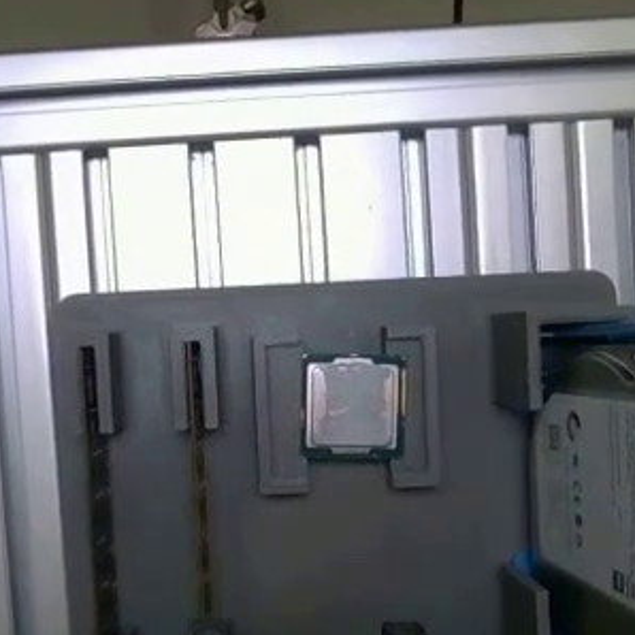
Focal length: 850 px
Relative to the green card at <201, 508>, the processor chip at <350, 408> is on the right in the image.
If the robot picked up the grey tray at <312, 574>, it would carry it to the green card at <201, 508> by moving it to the left in the frame.
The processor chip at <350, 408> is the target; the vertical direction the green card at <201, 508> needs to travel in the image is up.
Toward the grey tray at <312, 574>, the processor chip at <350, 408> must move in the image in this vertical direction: down.
